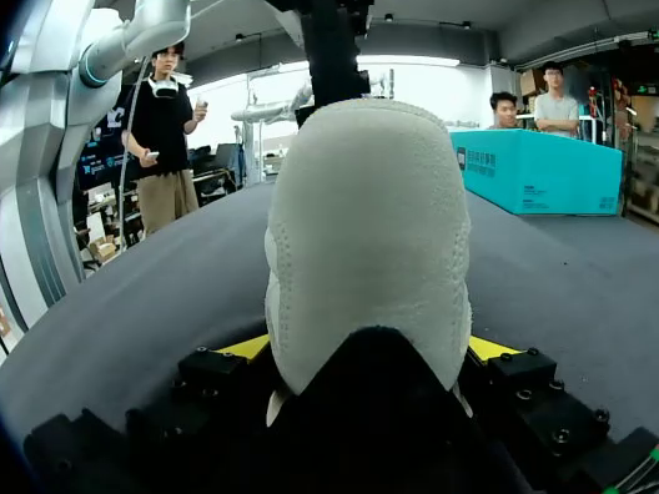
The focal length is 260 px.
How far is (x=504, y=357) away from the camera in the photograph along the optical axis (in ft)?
0.220

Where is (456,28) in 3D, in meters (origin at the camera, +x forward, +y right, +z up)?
(3.244, 2.205, 4.219)

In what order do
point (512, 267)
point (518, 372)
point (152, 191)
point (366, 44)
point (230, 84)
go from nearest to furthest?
point (518, 372) < point (512, 267) < point (152, 191) < point (366, 44) < point (230, 84)

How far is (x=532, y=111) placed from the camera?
303.9cm

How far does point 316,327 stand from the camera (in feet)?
0.231

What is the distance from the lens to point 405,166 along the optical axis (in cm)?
6.1

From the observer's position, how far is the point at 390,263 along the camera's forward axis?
0.206 feet

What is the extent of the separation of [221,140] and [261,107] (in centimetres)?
347.2

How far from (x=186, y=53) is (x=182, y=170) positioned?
15.227ft

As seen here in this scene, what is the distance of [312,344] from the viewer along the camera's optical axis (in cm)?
7.1

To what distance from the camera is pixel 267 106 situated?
5.658 feet

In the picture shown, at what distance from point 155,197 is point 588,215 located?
1.769 metres

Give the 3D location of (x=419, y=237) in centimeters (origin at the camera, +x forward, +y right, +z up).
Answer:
(6.2, 2.2, 0.2)

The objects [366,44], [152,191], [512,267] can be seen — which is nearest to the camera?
[512,267]

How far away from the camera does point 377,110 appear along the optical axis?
0.064 metres

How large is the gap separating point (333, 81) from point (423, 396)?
185 mm

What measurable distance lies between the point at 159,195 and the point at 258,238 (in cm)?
131.3

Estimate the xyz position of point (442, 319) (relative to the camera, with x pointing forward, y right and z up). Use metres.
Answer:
(0.067, 0.031, -0.021)

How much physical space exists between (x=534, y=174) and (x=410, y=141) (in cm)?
39.3

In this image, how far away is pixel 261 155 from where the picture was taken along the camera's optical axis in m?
2.134

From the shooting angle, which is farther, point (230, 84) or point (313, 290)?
point (230, 84)

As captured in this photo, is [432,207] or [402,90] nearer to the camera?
[432,207]

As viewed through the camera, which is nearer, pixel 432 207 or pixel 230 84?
pixel 432 207
